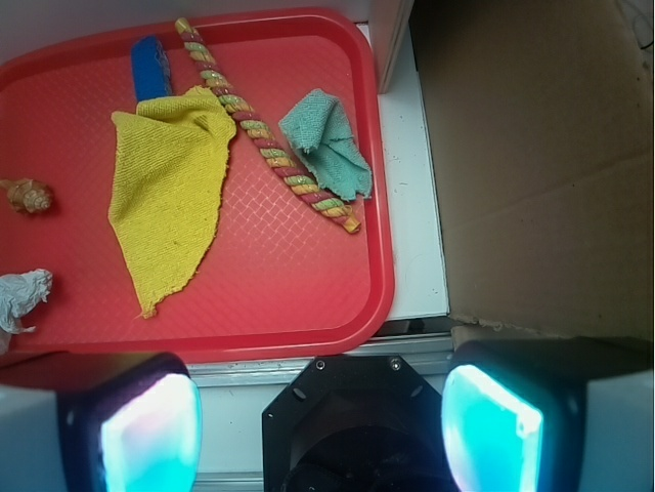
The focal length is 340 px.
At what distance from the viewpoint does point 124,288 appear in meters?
0.302

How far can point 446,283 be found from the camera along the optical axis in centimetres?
30.1

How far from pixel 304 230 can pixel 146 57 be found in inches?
8.66

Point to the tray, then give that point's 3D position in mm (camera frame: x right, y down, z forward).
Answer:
[308,309], at (-2, 52, 301)

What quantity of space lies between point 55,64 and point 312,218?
1.017 feet

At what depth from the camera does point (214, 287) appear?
0.990 ft

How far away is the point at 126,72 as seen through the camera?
0.317m

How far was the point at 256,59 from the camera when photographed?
0.317 metres

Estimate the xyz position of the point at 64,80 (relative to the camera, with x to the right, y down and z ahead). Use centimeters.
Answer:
(-25.0, -17.3, 31.8)

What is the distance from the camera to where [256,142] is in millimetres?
302

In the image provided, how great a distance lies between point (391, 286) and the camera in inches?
11.54

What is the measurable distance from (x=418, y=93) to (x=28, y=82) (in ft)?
1.313

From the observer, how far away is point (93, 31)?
309mm

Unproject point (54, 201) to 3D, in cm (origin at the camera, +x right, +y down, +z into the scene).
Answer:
(-24.5, -4.7, 30.7)

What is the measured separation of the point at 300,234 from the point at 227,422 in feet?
0.596
